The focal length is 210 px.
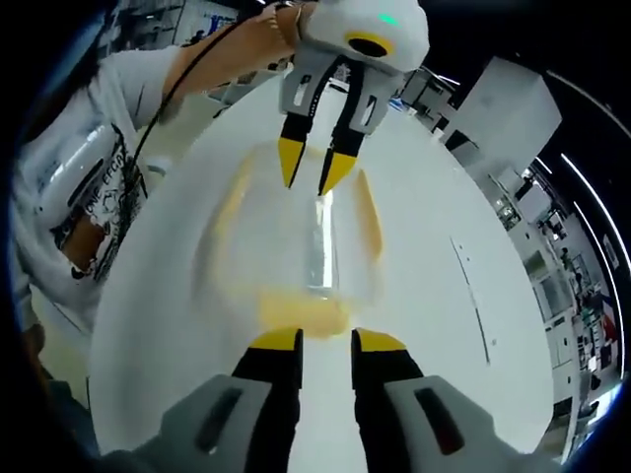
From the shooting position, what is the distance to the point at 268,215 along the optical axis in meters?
0.26

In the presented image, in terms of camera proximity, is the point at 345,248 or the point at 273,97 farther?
the point at 273,97

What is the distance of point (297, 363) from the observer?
80 millimetres

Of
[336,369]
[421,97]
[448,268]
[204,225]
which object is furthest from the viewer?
[421,97]

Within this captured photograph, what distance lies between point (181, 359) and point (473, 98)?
380.8 cm

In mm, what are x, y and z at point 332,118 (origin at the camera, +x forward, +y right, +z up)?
(583, 19, 385)

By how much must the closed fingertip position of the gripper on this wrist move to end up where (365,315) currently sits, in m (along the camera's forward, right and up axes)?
(0.096, 0.032, -0.031)

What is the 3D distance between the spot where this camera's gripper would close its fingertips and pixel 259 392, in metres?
0.08

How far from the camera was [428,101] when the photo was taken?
4331mm

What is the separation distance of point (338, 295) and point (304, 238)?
0.267 feet

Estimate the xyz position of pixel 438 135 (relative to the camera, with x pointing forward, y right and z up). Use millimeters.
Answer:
(1135, 753, 707)

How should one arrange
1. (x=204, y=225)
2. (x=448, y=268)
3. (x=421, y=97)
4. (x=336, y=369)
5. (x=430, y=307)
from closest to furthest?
1. (x=336, y=369)
2. (x=204, y=225)
3. (x=430, y=307)
4. (x=448, y=268)
5. (x=421, y=97)

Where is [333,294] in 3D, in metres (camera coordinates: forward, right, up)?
(0.227, 0.008, -0.061)

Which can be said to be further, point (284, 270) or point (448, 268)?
point (448, 268)

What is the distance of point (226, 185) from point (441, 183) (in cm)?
63.4

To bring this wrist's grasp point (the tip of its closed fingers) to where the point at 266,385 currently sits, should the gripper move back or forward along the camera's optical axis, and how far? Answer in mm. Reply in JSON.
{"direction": "back", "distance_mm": 71}

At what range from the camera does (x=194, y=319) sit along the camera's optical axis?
154 millimetres

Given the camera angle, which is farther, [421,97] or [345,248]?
[421,97]

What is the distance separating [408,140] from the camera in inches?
30.66

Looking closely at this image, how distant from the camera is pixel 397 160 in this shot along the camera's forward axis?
0.56 m

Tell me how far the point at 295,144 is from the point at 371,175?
0.983ft

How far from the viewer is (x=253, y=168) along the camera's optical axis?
0.997ft

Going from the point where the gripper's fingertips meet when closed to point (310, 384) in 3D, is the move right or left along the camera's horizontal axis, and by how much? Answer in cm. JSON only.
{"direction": "left", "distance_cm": 2.7}

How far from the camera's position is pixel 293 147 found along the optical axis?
0.16m

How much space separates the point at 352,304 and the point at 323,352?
0.218ft

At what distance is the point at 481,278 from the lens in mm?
372
